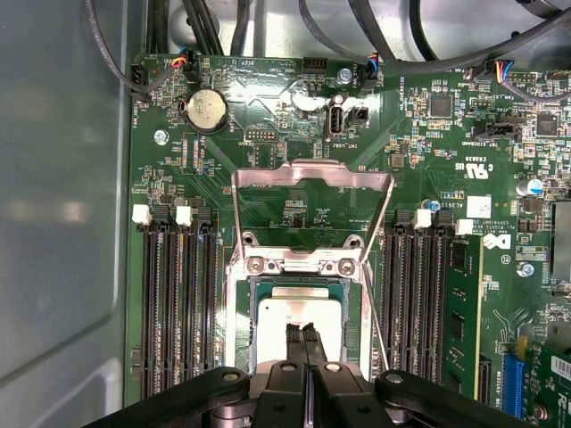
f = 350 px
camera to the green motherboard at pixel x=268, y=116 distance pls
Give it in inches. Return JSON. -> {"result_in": 7}
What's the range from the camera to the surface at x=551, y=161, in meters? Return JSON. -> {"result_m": 0.19}
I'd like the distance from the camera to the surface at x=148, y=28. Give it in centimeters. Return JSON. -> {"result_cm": 20}
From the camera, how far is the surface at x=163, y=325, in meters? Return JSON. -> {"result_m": 0.18}
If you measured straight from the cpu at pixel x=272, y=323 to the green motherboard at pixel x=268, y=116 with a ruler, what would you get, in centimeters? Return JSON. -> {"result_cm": 11}
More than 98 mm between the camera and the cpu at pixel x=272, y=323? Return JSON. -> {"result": true}
